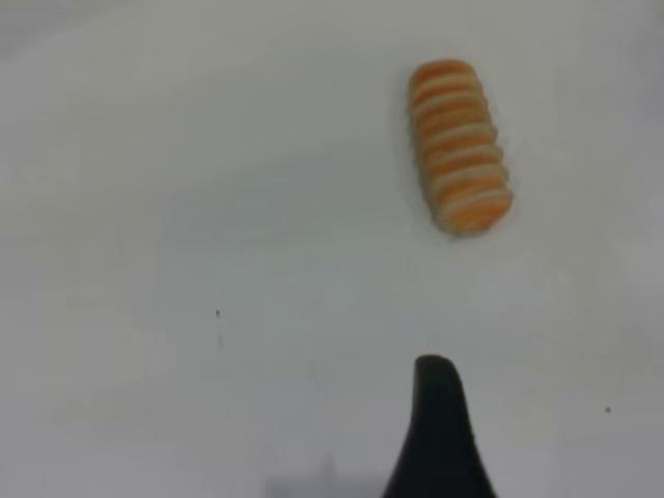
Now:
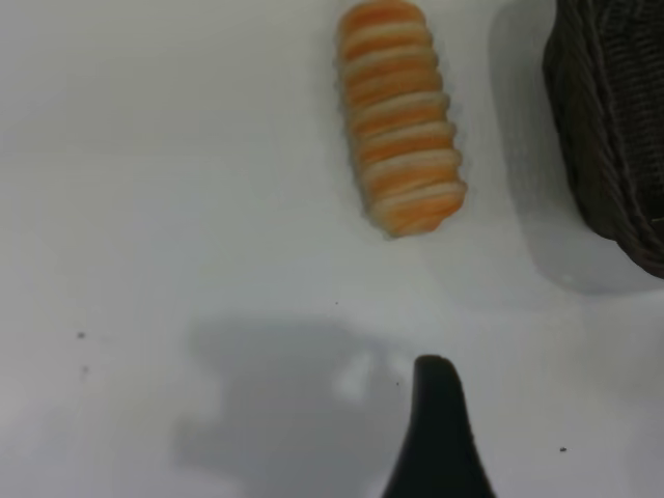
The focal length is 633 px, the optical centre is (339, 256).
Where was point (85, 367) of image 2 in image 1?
[216, 338]
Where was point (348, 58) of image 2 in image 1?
[416, 104]
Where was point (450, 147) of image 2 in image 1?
[498, 164]
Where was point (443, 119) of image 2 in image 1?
[492, 144]
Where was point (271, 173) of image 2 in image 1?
[357, 193]
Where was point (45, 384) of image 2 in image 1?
[186, 350]
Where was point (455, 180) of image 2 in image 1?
[503, 188]
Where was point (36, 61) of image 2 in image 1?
[186, 119]
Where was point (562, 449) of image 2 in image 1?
[606, 410]
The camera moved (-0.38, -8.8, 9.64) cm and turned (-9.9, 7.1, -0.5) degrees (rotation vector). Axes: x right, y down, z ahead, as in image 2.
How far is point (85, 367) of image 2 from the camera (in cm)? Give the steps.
Match in image 1: (216, 338)
Lens distortion: small
With the camera's turn undone = (216, 338) rotated by (9.9, -7.1, 0.5) degrees = (133, 227)
Shift in y = 227 − 367 = -140 px
Pixels from centre = 227 − 256 = -29 px
Depth = (focal length × move down − pixels from centre × move ahead) / shift = (633 × (-8.8) − (-29) × 9.64) / (-140) = (-5570.4 − (-279.56)) / (-140) = -5290.84 / (-140) = 37.8 cm
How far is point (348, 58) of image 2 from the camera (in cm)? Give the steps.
Match in image 1: (416, 104)
Lens distortion: small
With the camera's turn undone = (416, 104) rotated by (9.9, -7.1, 0.5) degrees = (341, -16)
Shift in y = -16 − 58 = -74 px
Pixels from centre = -16 − 256 = -272 px
Depth = (focal length × move down − pixels from centre × move ahead) / shift = (633 × (-8.8) − (-272) × 9.64) / (-74) = (-5570.4 − (-2622.08)) / (-74) = -2948.32 / (-74) = 39.8 cm
